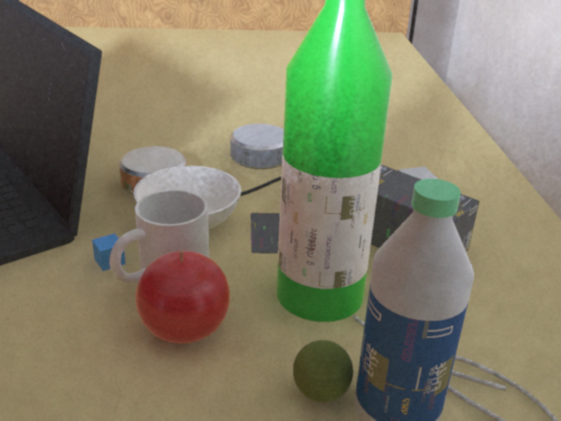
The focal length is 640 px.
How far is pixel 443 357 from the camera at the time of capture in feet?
1.499

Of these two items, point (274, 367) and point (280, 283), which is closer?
point (274, 367)

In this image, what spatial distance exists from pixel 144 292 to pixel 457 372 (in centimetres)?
27.9

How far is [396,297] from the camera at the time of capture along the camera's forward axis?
1.425 feet

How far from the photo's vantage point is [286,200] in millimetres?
573

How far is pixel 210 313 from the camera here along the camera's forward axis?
54.9cm

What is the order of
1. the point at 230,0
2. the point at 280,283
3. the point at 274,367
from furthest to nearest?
the point at 230,0 > the point at 280,283 > the point at 274,367

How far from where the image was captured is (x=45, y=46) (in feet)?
2.383

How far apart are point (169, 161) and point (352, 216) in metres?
0.336

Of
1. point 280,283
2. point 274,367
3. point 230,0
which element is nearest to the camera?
point 274,367

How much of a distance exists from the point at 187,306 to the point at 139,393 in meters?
0.081

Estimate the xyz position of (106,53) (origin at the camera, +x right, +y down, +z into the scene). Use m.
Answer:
(-0.356, -0.321, 1.310)

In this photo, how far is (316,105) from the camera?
50.8cm

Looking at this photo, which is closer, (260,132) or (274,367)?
(274,367)

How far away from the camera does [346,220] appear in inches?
22.00

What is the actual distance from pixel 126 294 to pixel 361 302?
233mm

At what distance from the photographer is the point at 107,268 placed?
671 mm

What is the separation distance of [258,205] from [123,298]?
229mm

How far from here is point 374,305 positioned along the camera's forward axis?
0.457 m

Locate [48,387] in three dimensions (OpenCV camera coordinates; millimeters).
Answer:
(-192, 146, 530)

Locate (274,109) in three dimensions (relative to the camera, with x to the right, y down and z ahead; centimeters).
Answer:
(-1.0, -16.8, 107.7)

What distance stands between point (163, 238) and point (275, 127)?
1.207 feet
